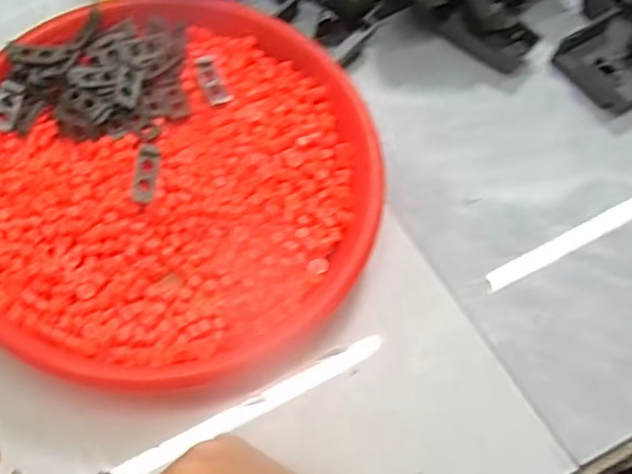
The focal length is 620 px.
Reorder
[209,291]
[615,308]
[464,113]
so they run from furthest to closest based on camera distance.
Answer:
[464,113] → [615,308] → [209,291]

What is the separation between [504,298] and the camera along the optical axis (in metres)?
0.372

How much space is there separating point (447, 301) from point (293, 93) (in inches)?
6.09

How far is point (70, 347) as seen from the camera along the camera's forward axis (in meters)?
0.300

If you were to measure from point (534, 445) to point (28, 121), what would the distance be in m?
0.338

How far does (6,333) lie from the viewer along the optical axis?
289mm

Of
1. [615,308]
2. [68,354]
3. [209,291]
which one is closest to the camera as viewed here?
[68,354]

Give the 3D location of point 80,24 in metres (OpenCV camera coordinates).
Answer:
(-0.152, -0.136, 0.382)

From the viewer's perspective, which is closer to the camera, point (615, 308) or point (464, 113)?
point (615, 308)

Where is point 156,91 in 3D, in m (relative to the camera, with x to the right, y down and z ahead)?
(-0.103, -0.092, 0.387)

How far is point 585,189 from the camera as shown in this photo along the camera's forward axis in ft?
1.375

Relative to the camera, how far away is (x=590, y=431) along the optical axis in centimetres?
34.4

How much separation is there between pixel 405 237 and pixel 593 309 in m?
0.108

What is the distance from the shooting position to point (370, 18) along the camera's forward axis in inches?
16.99

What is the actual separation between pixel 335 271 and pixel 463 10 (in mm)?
203

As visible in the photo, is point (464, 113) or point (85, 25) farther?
point (464, 113)

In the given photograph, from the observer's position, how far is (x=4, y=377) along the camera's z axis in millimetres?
308

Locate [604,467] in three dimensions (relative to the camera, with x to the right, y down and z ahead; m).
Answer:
(0.142, 0.119, 0.343)

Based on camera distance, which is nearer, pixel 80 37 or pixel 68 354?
pixel 68 354

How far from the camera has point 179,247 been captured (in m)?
0.346

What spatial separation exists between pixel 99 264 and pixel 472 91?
0.267 m

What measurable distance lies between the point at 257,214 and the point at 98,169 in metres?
0.099

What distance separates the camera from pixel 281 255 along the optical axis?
34.8cm
